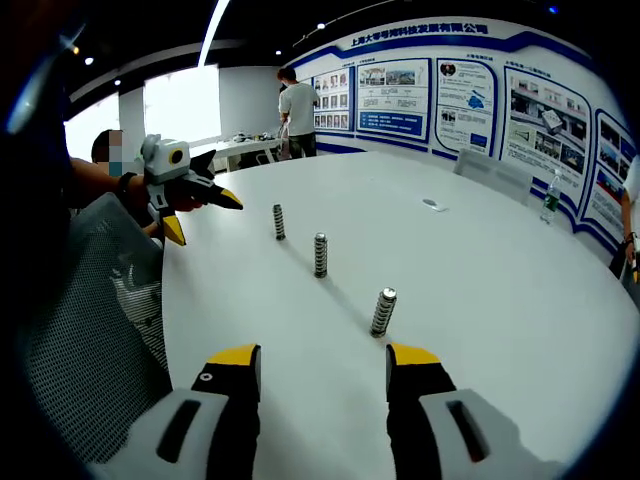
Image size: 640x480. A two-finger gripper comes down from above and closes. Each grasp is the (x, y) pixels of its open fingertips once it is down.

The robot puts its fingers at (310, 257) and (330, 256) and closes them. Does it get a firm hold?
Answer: Yes

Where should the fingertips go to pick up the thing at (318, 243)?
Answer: [[297, 253], [344, 261]]

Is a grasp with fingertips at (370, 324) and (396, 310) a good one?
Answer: Yes

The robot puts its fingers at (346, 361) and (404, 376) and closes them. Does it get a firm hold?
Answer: No

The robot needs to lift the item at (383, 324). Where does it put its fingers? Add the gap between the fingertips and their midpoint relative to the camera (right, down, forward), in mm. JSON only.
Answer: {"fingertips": [[365, 304], [398, 327]], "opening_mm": 39, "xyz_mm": [52, 63, 180]}

